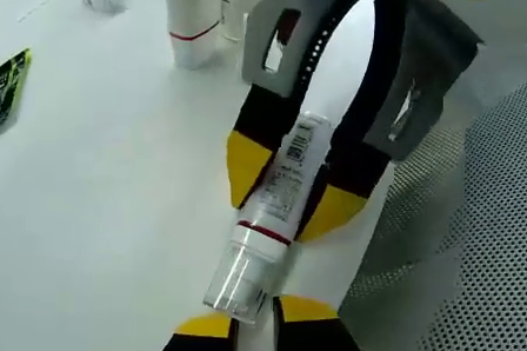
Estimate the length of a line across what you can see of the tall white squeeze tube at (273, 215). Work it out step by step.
Physical size: about 2.8 cm
Edges: (246, 204), (298, 225)
Size in the image = sqrt((298 - 246)^2 + (225 - 204)^2) = 56 px
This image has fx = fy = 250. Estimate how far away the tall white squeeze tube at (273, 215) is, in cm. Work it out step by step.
Distance from the camera = focal length * physical size / size in the image = 250 * 2.8 / 56 = 12.5 cm
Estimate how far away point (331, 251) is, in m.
0.14
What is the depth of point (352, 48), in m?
0.23
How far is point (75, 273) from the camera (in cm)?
11.7
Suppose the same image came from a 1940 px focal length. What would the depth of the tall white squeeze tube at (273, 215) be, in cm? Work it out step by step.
Distance from the camera = focal length * physical size / size in the image = 1940 * 2.8 / 56 = 97.0 cm
